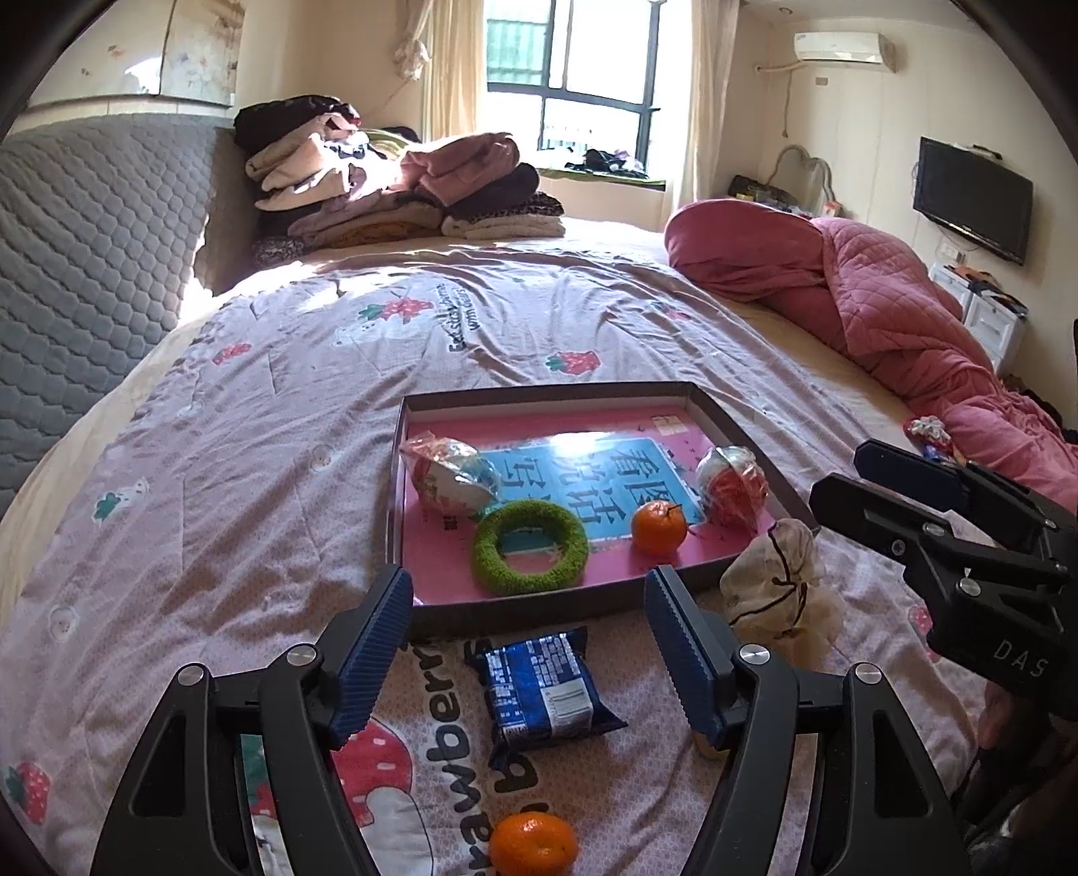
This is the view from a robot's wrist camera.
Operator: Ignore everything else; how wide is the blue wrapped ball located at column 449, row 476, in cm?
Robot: 5.2 cm
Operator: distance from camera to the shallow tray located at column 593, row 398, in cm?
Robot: 41.3 cm
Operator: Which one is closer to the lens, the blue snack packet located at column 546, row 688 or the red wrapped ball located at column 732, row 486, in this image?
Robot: The blue snack packet
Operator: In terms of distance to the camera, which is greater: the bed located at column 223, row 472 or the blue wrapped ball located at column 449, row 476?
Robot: The bed
